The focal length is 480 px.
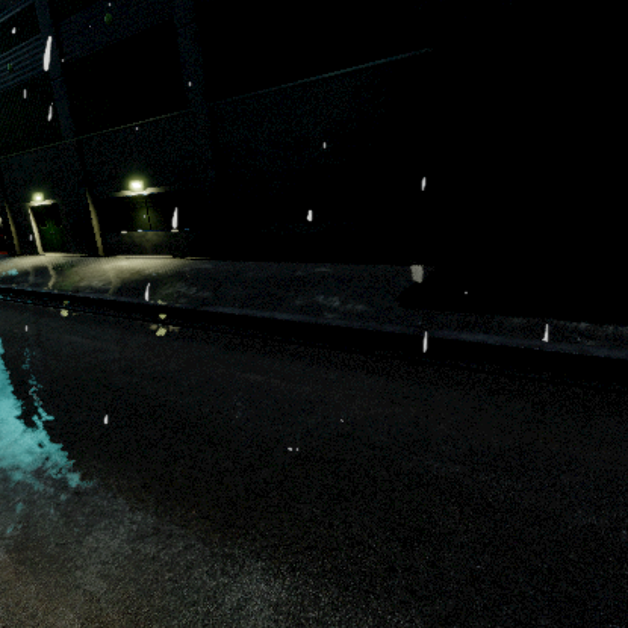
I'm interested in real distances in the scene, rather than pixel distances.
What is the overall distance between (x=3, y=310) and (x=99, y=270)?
5091mm

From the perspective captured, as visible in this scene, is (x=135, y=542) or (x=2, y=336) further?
(x=2, y=336)

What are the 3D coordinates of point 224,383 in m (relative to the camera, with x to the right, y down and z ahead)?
(-1.33, 1.01, 7.08)

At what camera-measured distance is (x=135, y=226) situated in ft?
63.9

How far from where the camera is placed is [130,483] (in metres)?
4.94

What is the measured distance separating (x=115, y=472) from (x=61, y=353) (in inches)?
194

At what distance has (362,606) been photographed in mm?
3418

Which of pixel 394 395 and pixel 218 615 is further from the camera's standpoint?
pixel 394 395

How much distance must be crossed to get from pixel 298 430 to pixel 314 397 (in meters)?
0.82

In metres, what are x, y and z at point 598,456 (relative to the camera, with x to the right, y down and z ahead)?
(2.62, 1.31, 4.77)

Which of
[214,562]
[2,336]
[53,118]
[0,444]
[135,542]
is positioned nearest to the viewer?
[214,562]

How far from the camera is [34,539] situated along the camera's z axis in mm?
4263

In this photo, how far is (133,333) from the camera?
9.87 m

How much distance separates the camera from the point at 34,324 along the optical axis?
11.4 meters

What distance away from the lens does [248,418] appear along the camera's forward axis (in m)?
6.02

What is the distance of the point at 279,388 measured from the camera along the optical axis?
6.77 metres

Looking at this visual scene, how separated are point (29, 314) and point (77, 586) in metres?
10.7

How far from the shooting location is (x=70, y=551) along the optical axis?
4.09m

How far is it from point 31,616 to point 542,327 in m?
7.84

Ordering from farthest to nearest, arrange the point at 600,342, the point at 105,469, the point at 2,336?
the point at 2,336, the point at 600,342, the point at 105,469

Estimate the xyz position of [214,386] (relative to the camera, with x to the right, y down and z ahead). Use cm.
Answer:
(-148, 104, 701)

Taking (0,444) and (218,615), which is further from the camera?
(0,444)

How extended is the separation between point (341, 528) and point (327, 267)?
1016cm
